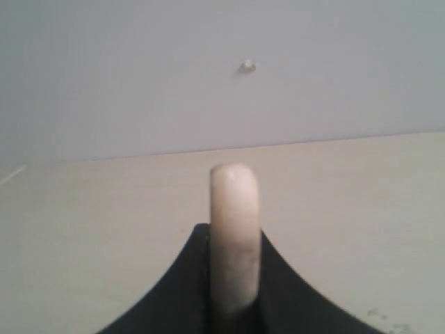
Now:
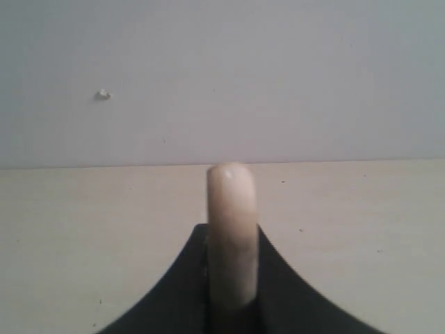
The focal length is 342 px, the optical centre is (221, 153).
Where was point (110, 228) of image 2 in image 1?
[276, 214]
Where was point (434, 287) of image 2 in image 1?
out of view
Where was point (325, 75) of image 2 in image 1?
out of view
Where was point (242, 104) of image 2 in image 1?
[423, 54]
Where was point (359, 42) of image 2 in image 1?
out of view
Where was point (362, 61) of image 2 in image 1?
out of view
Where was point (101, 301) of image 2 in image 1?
hidden
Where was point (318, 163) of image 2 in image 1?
out of view
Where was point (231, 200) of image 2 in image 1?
moved
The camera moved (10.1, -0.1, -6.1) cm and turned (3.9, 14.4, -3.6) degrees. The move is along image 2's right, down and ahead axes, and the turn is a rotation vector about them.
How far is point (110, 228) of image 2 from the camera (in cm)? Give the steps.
In image 1: (276, 214)
Lens distortion: small
Without the rotation = (276, 214) rotated by (-3.9, -14.4, 3.6) degrees = (185, 239)
Shift in x = 185 - 110 = 75 px
Pixels from centre = 185 - 221 = -36 px
Depth = (focal length × move right - pixels from centre × move ahead) / shift = (342 × 10.1 - (-36) × (-6.1)) / 75 = (3454.2 - 219.6) / 75 = 3234.6 / 75 = 43.1 cm
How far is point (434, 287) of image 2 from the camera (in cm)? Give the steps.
In image 1: out of view, so can't triangulate
Depth ≈ 31.4 cm
